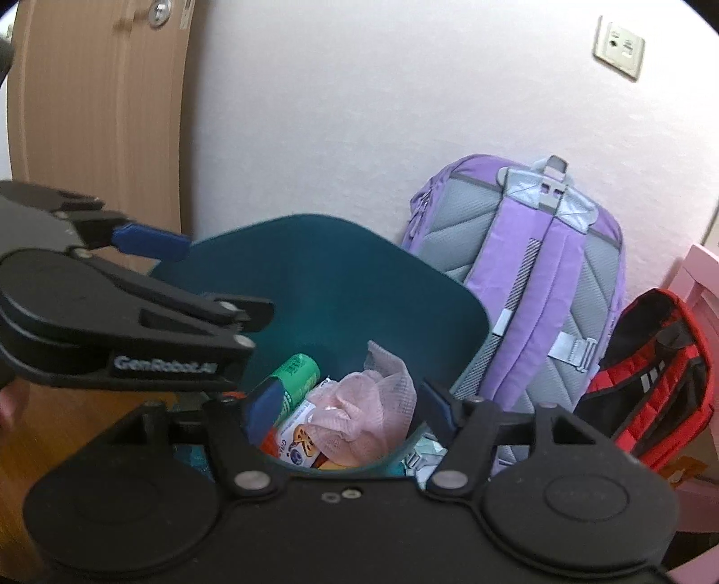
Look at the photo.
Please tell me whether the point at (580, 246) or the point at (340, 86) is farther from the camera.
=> The point at (340, 86).
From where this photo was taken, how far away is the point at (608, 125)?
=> 33.9 centimetres.
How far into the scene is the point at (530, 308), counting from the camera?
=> 37.8 centimetres.
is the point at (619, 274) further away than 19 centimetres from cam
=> Yes.
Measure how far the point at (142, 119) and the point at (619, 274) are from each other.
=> 83.3 centimetres.
